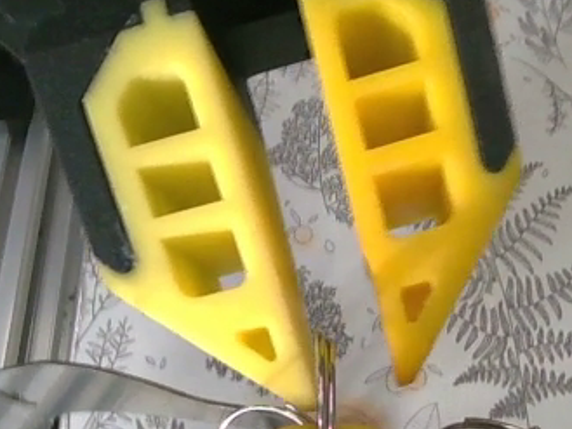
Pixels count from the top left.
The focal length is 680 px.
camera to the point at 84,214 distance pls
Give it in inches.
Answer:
4.1 in
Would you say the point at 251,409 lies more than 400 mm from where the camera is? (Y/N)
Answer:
N
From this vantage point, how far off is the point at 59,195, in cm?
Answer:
34.2 cm
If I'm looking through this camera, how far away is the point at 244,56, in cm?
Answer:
14.5 cm
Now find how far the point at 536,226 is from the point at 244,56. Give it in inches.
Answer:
8.4 in
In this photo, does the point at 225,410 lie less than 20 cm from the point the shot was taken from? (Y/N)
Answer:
N
